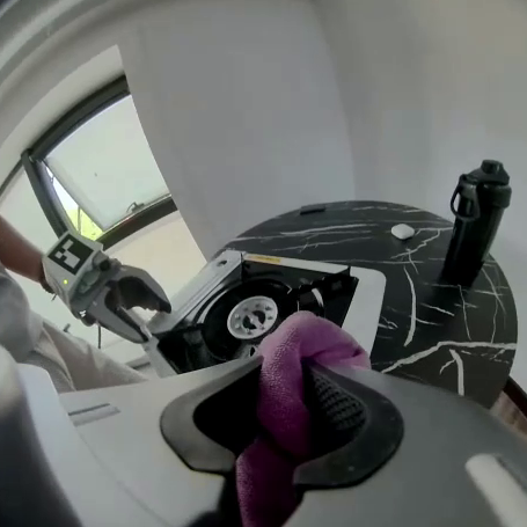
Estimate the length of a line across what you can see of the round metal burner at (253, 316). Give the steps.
True size ≈ 6.9 cm
Opposite edges: (227, 327), (277, 307)
Size in pixels = √((277 − 227)² + (327 − 307)²) = 54 px
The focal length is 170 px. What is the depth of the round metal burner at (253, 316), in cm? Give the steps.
Distance from the camera = focal length × true size ÷ size in pixels = 170 × 6.9 ÷ 54 = 21.7 cm
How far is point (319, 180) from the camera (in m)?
0.95
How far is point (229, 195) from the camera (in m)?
0.81
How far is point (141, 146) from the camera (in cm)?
77.4
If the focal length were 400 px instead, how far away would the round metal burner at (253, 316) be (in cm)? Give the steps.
Distance from the camera = focal length × true size ÷ size in pixels = 400 × 6.9 ÷ 54 = 51.1 cm
